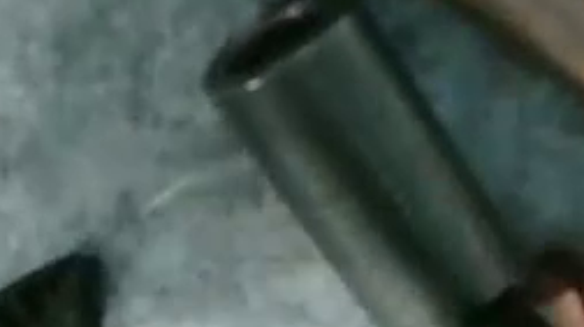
<question>need width of the sleeve near 365,156
In millimeters, please.</question>
<answer>18mm</answer>
<question>Whats the length of the sleeve near 365,156
In millimeters, please.</question>
<answer>40mm</answer>
<question>Distance of the sleeve near 365,156 from the lens? In millimeters, please.</question>
<answer>108mm</answer>
